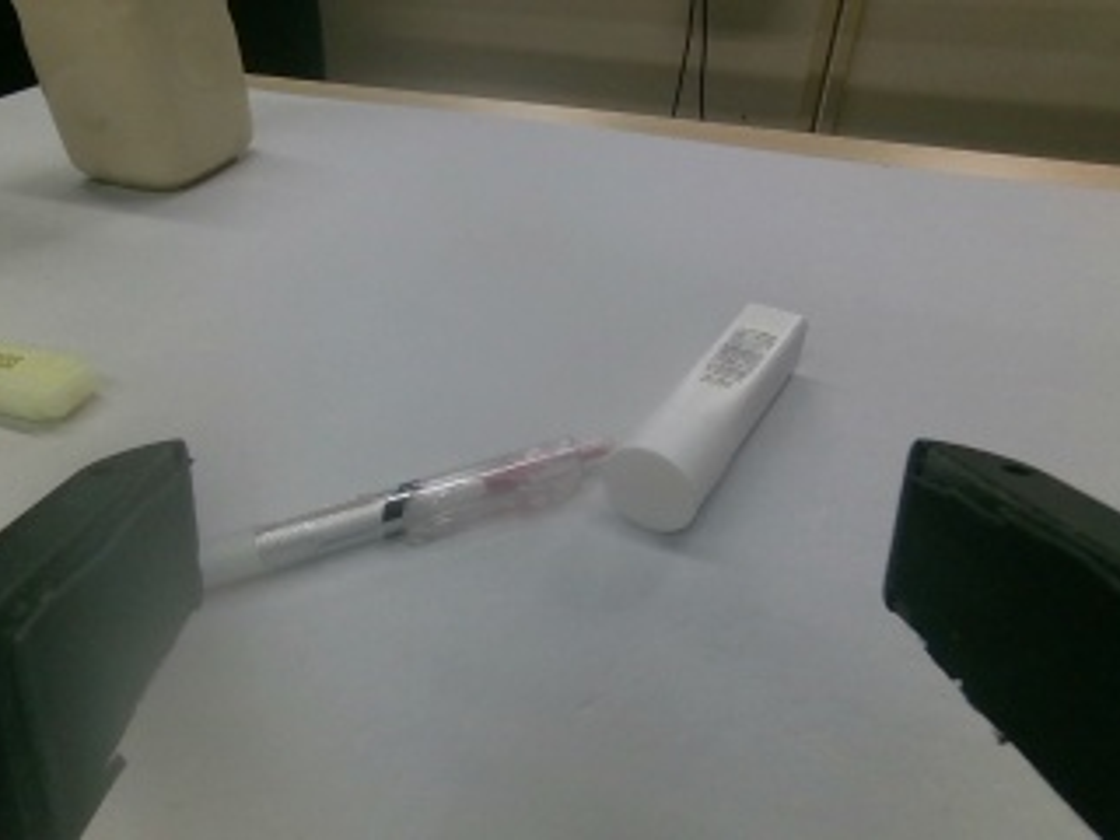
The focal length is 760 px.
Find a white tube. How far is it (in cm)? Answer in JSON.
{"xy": [666, 467], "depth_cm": 17.9}
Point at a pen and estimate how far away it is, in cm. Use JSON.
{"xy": [526, 481], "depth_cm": 20.0}
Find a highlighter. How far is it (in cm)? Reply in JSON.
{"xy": [26, 383], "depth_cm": 23.6}
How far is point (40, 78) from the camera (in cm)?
37.3
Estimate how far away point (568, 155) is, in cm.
40.2
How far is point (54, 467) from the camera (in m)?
0.22
